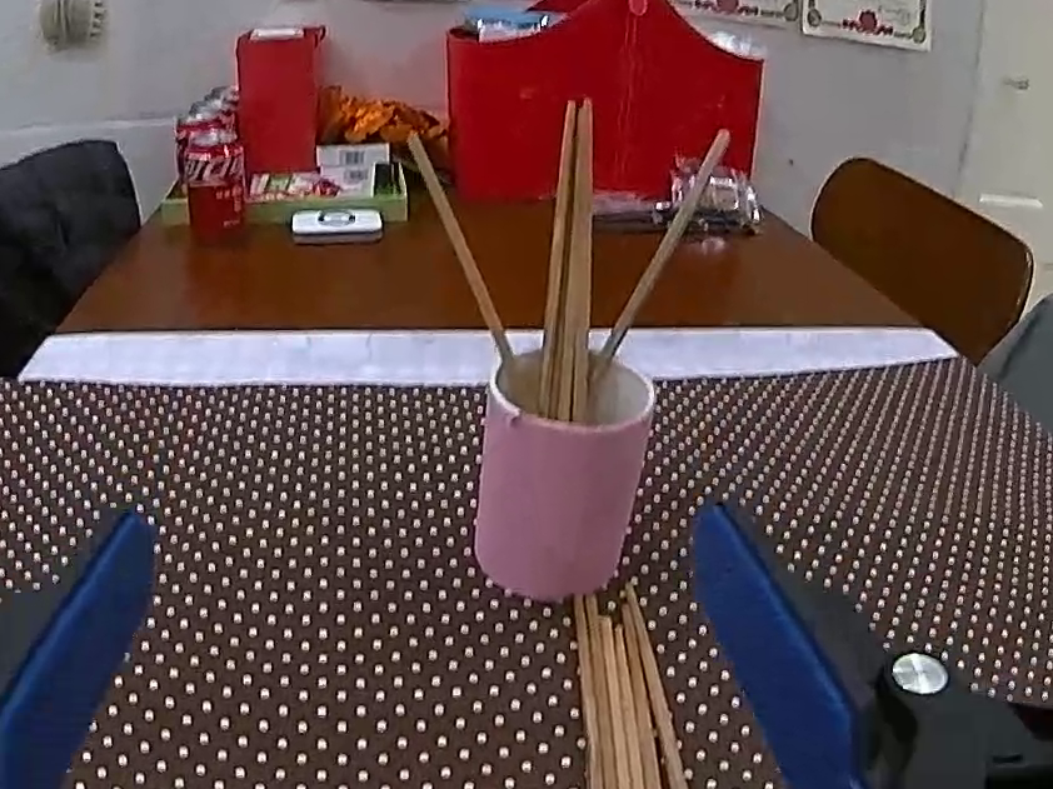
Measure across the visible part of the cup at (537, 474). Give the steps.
Real span ≈ 7.6 cm
Opposite edges: (481, 467), (636, 488)
Span in the image = √((636 - 481)² + (488 - 467)²) = 156 px
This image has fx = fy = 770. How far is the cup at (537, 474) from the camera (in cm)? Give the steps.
Depth = focal length × real span / span in the image = 770 × 7.6 / 156 = 37.5 cm
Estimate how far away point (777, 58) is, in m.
1.105
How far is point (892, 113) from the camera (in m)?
1.153
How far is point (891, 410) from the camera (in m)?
0.523
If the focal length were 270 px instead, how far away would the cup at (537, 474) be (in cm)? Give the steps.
Depth = focal length × real span / span in the image = 270 × 7.6 / 156 = 13.2 cm
